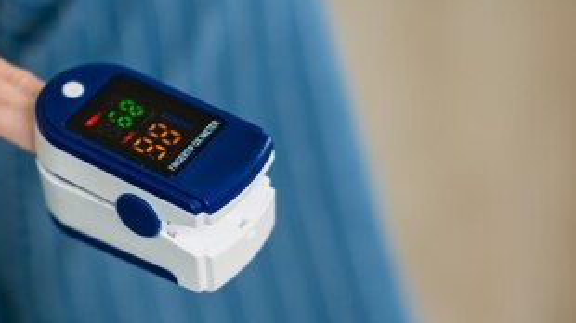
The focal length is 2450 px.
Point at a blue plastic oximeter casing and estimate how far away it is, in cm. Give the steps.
Position in the image: (153, 173)
Edge pixels: (38, 99), (262, 244)
Size in the image = sqrt((262 - 38)^2 + (244 - 99)^2) = 267 px
Real size: about 5.2 cm
Depth = focal length * real size / size in the image = 2450 * 5.2 / 267 = 47.7 cm
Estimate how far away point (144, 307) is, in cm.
52.4
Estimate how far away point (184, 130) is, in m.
0.476
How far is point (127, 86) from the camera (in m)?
0.491
